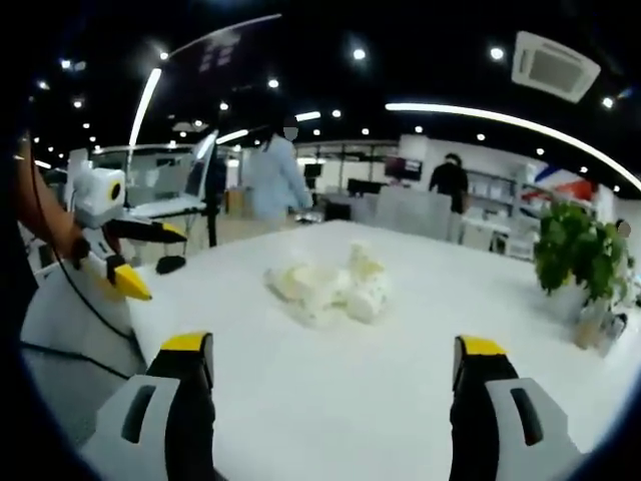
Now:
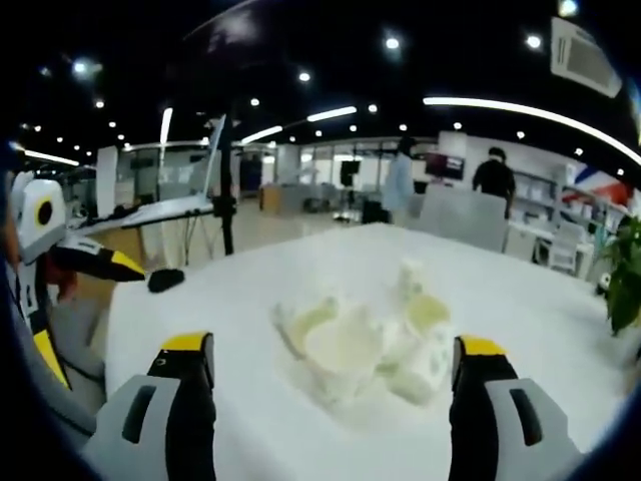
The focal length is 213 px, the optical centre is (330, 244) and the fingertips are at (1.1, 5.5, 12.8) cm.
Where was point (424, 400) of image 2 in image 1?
[370, 321]
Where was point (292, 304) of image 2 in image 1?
[279, 270]
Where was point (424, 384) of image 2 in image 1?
[367, 309]
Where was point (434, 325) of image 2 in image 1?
[371, 274]
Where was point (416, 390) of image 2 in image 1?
[363, 314]
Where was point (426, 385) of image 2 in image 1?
[368, 310]
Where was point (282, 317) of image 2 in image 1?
[272, 278]
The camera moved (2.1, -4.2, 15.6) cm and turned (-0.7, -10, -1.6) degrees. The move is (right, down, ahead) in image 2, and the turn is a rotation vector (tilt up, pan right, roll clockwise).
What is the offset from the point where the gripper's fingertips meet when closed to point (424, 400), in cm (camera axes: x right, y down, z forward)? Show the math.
In image 1: (370, 321)
Lens distortion: too large to triangulate
Estimated depth ~ 16.9 cm
Right of the camera ~ 10.2 cm
Down from the camera ~ 17.1 cm
Offset = (right, down, depth) - fingertips = (10.2, 17.1, 16.9) - (1.1, 5.5, 12.8) = (9.1, 11.6, 4.1) cm
Would the fingertips close on that exact spot? no
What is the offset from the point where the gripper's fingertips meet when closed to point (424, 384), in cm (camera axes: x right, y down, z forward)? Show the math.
In image 1: (367, 309)
Lens distortion: too large to triangulate
Estimated depth ~ 16.3 cm
Right of the camera ~ 9.3 cm
Down from the camera ~ 14.0 cm
Offset = (right, down, depth) - fingertips = (9.3, 14.0, 16.3) - (1.1, 5.5, 12.8) = (8.2, 8.5, 3.5) cm
Would the fingertips close on that exact spot? no
